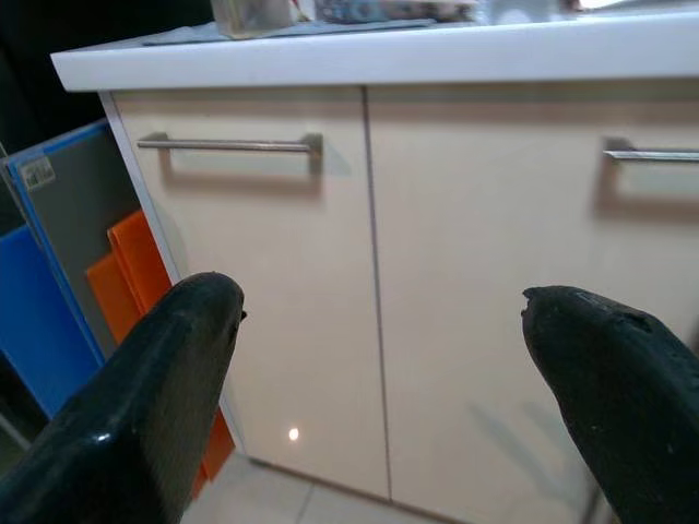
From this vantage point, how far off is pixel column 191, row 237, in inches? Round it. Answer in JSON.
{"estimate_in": 21}
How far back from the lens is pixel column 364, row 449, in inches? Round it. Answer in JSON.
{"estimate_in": 27}
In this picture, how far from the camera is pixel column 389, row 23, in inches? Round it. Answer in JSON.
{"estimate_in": 14}
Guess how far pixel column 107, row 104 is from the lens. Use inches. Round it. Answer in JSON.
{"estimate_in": 19}
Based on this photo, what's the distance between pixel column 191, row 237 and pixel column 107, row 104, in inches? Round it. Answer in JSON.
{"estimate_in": 7}
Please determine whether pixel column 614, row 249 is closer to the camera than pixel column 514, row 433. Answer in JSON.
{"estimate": true}
